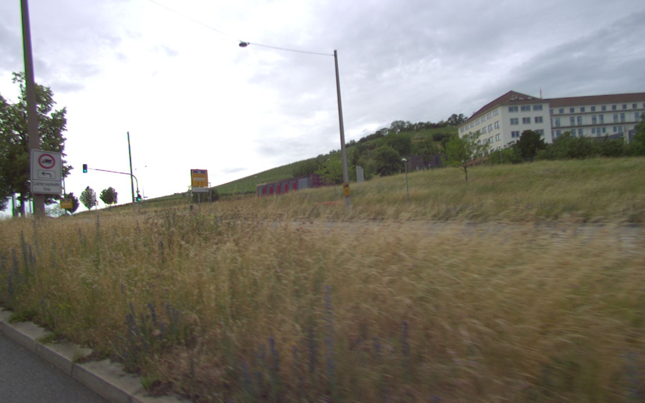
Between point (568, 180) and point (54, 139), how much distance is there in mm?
36380

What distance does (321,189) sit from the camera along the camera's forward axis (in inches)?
2023

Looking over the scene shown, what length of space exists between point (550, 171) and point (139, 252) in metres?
39.3

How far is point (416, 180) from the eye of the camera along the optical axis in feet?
148

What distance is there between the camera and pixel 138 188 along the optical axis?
50.8 meters

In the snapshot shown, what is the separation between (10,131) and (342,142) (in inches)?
771

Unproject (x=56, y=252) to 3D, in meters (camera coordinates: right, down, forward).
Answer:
(-5.57, 1.04, 7.98)

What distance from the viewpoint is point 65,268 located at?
7.34m

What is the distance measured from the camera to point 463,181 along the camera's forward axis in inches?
1543

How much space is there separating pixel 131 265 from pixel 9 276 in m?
2.03

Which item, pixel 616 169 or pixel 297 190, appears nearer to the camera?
pixel 616 169

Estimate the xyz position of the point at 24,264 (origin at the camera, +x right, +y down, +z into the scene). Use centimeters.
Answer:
(-545, 112, 694)

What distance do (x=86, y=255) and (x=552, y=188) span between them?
1255 inches

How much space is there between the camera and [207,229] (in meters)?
8.06

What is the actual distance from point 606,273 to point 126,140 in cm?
5995

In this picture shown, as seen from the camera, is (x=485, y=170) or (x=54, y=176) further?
(x=485, y=170)

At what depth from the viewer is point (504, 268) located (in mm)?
4459

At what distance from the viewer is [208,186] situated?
41458 mm

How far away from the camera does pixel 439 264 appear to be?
4.33 metres

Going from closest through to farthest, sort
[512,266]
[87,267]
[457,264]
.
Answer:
[512,266] → [457,264] → [87,267]

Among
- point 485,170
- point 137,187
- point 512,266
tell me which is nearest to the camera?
point 512,266

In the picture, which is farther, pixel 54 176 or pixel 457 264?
pixel 54 176

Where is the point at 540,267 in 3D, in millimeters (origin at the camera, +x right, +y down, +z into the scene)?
(1841, 547, 3442)
